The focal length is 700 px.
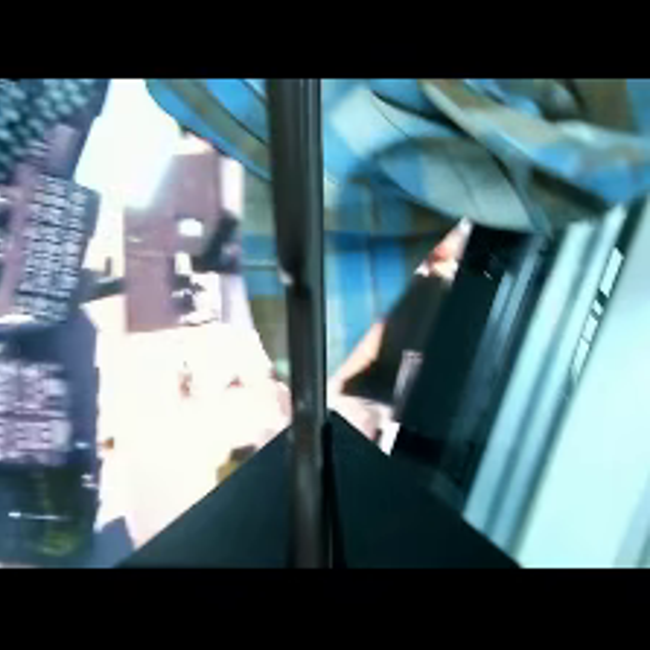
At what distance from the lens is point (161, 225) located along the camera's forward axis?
467 millimetres

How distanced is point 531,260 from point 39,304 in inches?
12.92

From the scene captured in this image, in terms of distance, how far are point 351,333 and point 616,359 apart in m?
0.175

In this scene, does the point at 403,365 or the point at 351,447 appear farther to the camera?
the point at 403,365

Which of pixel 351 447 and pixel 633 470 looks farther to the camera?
pixel 633 470

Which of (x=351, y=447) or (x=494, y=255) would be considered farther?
(x=494, y=255)

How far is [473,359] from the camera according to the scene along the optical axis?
0.459 m

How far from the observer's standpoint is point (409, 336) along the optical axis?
456mm

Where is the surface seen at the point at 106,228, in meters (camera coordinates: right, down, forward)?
(-0.147, -0.065, 0.468)

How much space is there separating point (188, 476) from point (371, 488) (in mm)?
362

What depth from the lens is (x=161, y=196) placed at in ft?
1.534

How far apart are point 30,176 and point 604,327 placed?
39.4 centimetres

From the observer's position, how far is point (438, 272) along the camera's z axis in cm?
45.4

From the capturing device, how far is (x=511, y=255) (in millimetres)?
458

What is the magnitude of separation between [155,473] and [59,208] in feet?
0.625

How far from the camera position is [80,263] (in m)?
0.468

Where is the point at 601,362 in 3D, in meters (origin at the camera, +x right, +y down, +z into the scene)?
(0.181, 0.025, 0.464)

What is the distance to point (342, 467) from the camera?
135 millimetres

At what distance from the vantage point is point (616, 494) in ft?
1.519

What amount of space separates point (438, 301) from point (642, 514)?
0.192m

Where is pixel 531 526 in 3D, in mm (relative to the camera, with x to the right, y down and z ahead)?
(136, 133, 463)
